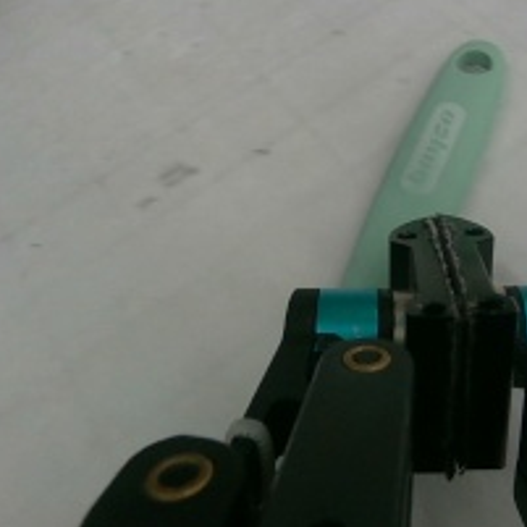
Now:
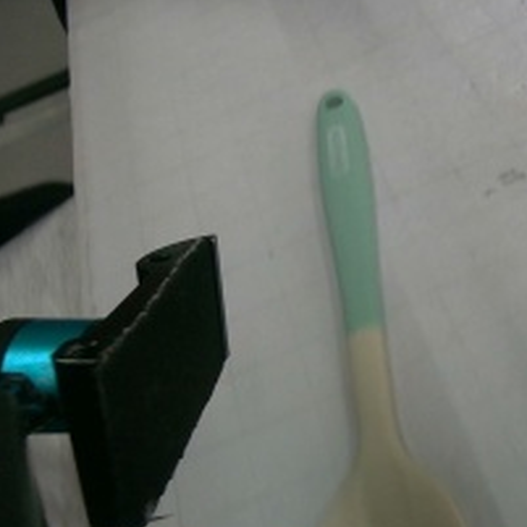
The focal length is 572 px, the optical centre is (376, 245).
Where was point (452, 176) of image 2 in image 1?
[94, 189]
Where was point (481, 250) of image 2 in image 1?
[134, 294]
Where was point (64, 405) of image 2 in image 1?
on the gripper
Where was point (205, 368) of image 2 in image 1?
on the gripper
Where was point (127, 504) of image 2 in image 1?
on the gripper
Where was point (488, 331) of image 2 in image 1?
[147, 426]
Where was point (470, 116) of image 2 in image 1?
[121, 97]
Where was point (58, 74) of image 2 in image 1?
out of view
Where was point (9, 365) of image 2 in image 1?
on the gripper
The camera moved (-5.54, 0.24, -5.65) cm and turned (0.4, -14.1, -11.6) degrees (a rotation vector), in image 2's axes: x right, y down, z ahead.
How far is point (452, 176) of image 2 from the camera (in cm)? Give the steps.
In image 1: (94, 189)
Lens distortion: small
With the camera's turn undone = (94, 189) rotated by (-0.4, 14.1, 11.6) degrees = (267, 160)
Shift in x = 267 - 452 = -185 px
Pixels from centre = 267 - 376 = -109 px
Depth = (focal length · move right - pixels from centre · move ahead) / shift = (572 · (-5.54) - (-109) · (-5.65)) / (-185) = (-3168.88 - 615.85) / (-185) = -3784.73 / (-185) = 20.5 cm
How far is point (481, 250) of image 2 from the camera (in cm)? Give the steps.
In image 1: (134, 294)
Lens distortion: small
With the camera's turn undone = (134, 294) rotated by (-0.4, 14.1, 11.6) degrees = (281, 262)
Shift in x = 281 - 481 = -200 px
Pixels from centre = 281 - 376 = -95 px
Depth = (focal length · move right - pixels from centre · move ahead) / shift = (572 · (-5.54) - (-95) · (-5.65)) / (-200) = (-3168.88 - 536.75) / (-200) = -3705.63 / (-200) = 18.5 cm
